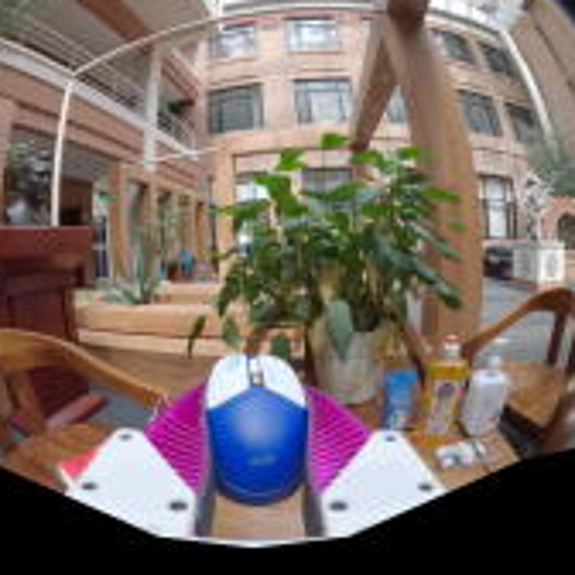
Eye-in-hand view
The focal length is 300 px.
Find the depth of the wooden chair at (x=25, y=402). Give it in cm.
60.7 centimetres

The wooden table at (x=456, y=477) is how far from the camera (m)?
0.358 metres

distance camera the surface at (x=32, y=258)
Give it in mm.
975 millimetres

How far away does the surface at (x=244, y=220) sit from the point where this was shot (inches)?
38.9 inches

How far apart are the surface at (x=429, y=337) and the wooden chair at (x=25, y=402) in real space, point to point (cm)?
196.3 centimetres

